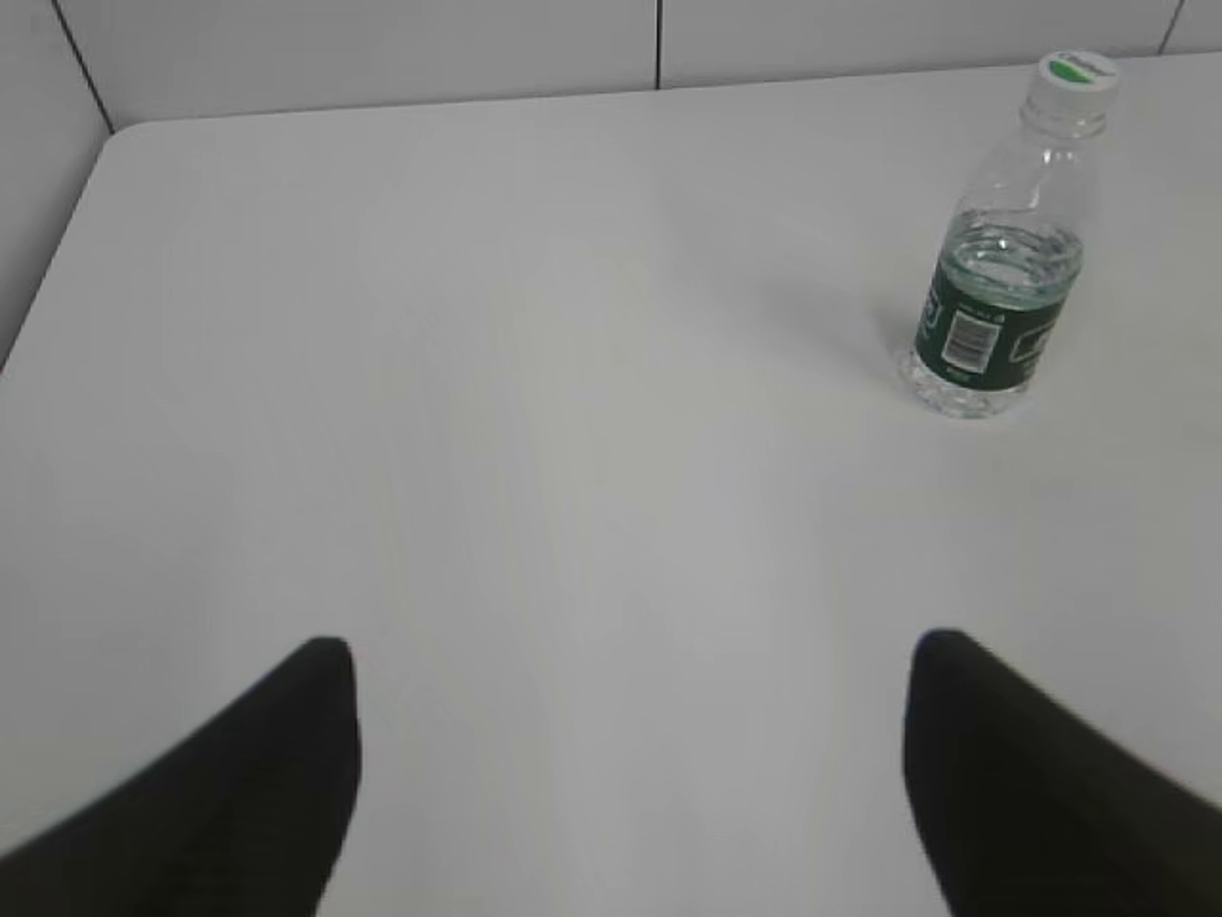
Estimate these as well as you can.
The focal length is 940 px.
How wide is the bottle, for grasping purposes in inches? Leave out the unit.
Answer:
2.2
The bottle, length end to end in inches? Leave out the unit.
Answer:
6.8
